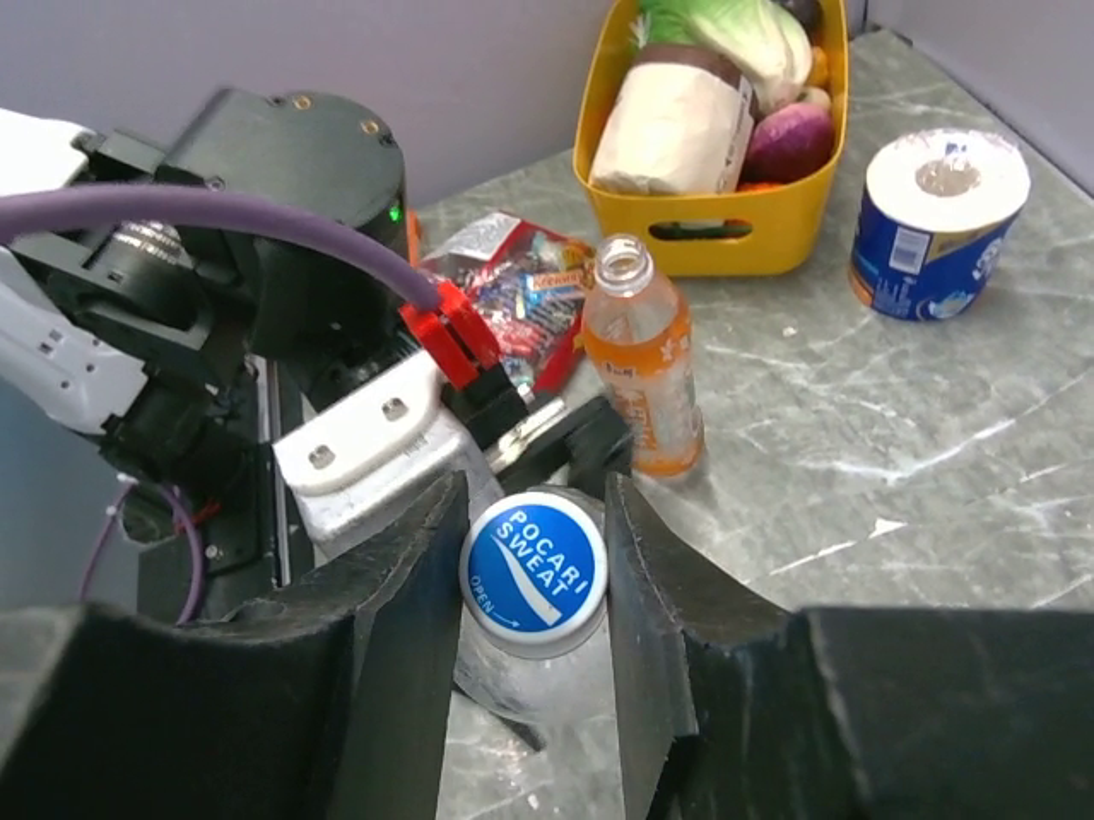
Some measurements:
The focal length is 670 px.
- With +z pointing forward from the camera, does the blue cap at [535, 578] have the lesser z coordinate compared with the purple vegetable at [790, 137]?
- Yes.
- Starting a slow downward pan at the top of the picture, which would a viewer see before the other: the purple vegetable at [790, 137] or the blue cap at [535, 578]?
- The purple vegetable.
